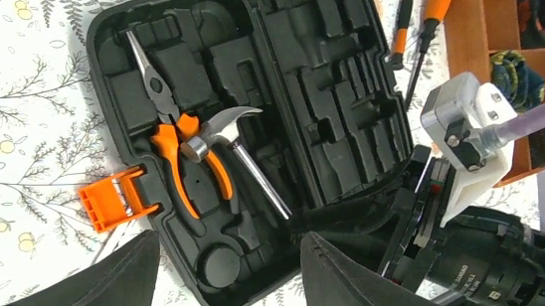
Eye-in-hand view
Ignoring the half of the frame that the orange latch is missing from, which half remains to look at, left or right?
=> left
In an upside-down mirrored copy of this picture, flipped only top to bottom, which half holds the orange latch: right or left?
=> left
